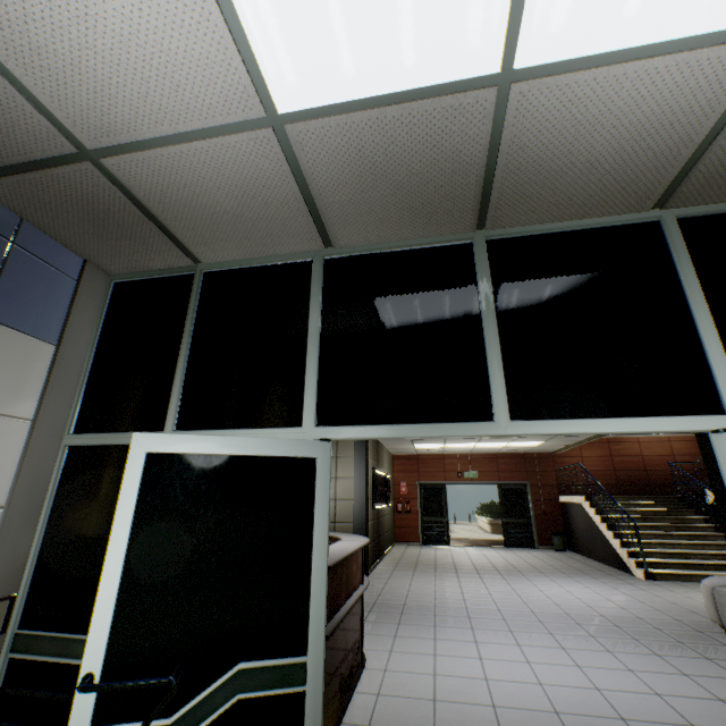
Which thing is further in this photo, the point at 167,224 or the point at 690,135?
the point at 167,224

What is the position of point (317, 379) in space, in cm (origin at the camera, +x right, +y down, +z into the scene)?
(-28, 10, 221)

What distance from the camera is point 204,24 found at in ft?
4.34

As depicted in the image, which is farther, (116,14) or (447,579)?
(447,579)

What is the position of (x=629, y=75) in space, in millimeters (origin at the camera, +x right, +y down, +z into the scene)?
(1081, -1169, 1476)

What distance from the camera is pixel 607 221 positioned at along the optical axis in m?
2.20

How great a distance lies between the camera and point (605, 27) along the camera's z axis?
1.33 meters

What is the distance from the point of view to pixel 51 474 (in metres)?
2.31

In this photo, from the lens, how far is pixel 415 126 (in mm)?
1683

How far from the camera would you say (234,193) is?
2.06m

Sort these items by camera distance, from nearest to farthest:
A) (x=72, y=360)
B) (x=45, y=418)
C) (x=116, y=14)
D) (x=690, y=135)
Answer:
(x=116, y=14), (x=690, y=135), (x=45, y=418), (x=72, y=360)

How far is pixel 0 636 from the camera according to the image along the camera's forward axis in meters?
1.99

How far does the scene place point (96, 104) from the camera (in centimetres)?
160

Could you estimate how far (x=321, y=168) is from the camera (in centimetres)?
190

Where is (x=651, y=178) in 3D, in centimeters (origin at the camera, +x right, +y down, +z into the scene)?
(155, -99, 195)

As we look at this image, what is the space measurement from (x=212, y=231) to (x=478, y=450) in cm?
1291

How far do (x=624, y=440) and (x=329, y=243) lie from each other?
15149 mm

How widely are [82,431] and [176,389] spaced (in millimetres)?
721

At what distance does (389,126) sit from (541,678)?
491cm

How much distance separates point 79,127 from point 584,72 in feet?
7.32

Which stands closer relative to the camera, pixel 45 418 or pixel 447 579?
pixel 45 418

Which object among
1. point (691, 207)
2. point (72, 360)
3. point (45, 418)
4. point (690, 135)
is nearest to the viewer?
point (690, 135)

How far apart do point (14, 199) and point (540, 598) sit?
27.8ft
